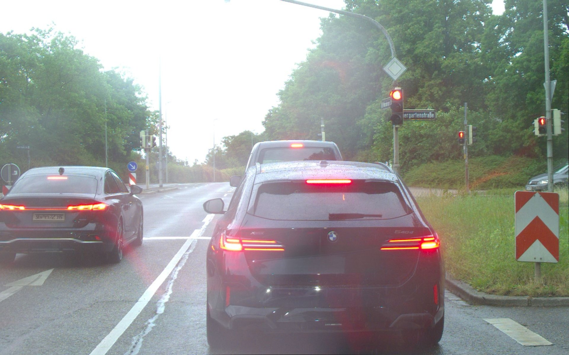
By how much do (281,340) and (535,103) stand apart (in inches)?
1813

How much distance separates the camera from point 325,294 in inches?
287

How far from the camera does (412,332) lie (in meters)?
7.26

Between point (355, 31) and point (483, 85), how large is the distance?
12052mm

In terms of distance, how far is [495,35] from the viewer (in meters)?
56.2

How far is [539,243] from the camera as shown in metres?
10.7

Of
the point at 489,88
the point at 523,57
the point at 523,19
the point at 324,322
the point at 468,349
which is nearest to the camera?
the point at 324,322

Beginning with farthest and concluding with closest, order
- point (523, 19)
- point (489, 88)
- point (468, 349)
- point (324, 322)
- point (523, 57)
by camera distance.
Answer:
point (489, 88), point (523, 19), point (523, 57), point (468, 349), point (324, 322)

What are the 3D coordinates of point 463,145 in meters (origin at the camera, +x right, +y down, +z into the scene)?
(9.41, -1.45, 52.95)

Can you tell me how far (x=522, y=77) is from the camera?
5156cm

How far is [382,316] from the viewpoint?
723 centimetres

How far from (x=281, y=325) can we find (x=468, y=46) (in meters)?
60.8

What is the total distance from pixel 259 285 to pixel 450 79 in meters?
55.0

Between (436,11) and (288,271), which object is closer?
(288,271)

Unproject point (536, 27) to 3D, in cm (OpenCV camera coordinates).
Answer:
(1368, -784, 5477)

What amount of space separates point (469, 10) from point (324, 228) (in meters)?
57.2

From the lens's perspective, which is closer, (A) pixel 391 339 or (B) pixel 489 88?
(A) pixel 391 339

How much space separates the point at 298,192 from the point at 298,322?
940mm

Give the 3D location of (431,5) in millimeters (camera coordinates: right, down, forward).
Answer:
(9125, -10275, 62124)

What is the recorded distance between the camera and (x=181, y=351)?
765 centimetres

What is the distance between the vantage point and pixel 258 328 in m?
7.29

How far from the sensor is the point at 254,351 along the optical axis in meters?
7.36

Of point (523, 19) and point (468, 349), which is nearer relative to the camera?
point (468, 349)
